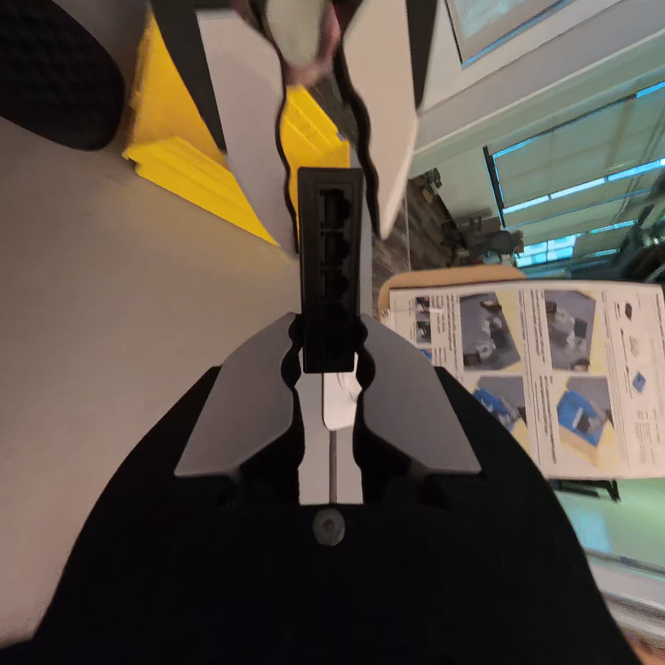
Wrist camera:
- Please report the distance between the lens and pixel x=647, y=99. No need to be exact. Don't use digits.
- two hundred ninety-five centimetres
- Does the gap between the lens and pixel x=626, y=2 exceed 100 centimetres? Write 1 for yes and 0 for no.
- 1
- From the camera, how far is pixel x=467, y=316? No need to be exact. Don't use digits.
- forty-five centimetres
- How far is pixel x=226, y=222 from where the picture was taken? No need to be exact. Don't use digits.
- forty centimetres
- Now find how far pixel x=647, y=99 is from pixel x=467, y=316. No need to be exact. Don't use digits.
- four hundred sixty-eight centimetres
